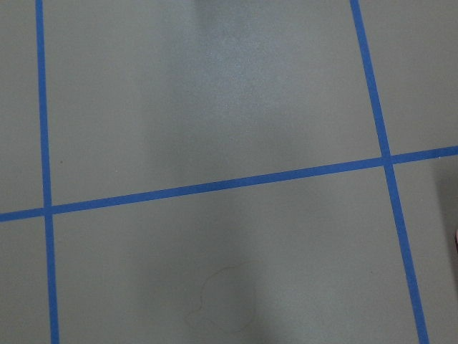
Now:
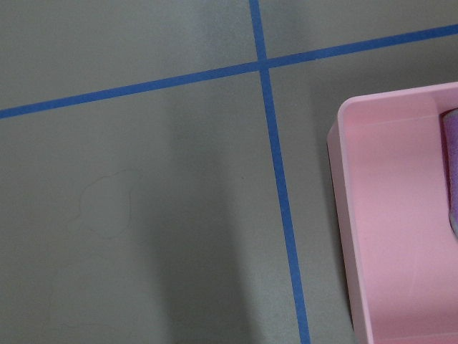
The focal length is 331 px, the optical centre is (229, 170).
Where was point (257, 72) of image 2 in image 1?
[382, 167]
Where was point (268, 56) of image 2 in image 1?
[392, 153]
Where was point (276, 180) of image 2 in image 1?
[406, 276]
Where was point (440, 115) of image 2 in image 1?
out of view
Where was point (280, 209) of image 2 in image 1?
[412, 307]
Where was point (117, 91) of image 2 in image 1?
[239, 181]
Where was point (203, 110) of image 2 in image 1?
[328, 202]
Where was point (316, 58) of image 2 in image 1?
[440, 156]
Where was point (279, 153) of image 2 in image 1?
[408, 249]
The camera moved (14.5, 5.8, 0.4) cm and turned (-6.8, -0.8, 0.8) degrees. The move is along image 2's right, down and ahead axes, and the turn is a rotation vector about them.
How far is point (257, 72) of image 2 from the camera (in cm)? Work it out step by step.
In image 1: (382, 167)
Lens distortion: small
With the camera's turn undone = (382, 167) rotated by (6.8, 0.8, -0.8) degrees = (389, 125)
Disparity in x = 389 − 257 = 132 px
Pixels from centre = 389 − 229 = 160 px
Depth = (focal length × move right − pixels from centre × move ahead) / disparity = (331 × 14.5 − 160 × 0.4) / 132 = (4799.5 − 64) / 132 = 4735.5 / 132 = 35.9 cm
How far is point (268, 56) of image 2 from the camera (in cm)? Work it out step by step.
In image 1: (392, 153)
Lens distortion: small
With the camera's turn undone = (392, 153) rotated by (6.8, 0.8, -0.8) degrees = (400, 111)
Disparity in x = 400 − 268 = 132 px
Pixels from centre = 400 − 229 = 171 px
Depth = (focal length × move right − pixels from centre × move ahead) / disparity = (331 × 14.5 − 171 × 0.4) / 132 = (4799.5 − 68.4) / 132 = 4731.1 / 132 = 35.8 cm
